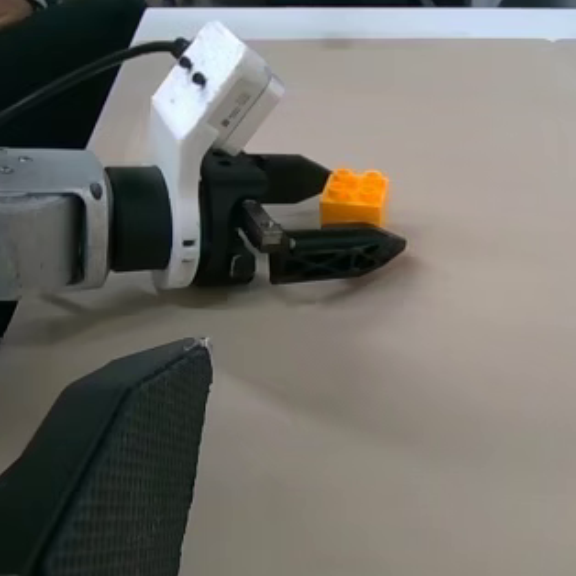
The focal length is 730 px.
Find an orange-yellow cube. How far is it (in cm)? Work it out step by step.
Location: (353, 195)
Edge pixels: (321, 196), (386, 198)
Apparent size = sqrt((386 - 321)^2 + (198 - 196)^2) = 65 px
True size ≈ 3.3 cm
Distance = focal length * true size / apparent size = 730 * 3.3 / 65 = 37.1 cm
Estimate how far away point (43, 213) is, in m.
0.278
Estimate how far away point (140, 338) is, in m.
0.318
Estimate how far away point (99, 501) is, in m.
0.065
